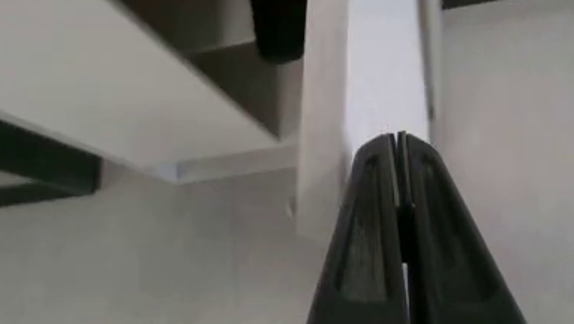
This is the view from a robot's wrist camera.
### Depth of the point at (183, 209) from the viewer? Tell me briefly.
Depth: 107.5 cm.

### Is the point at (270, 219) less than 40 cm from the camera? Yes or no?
no

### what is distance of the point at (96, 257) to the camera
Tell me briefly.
Looks like 112.4 cm.

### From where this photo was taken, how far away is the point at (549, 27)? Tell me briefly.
The depth is 90.0 cm.

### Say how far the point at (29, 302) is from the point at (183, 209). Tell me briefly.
roughly 41.2 cm

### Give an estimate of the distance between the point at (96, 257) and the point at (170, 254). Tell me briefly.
Best guess: 17.7 cm.

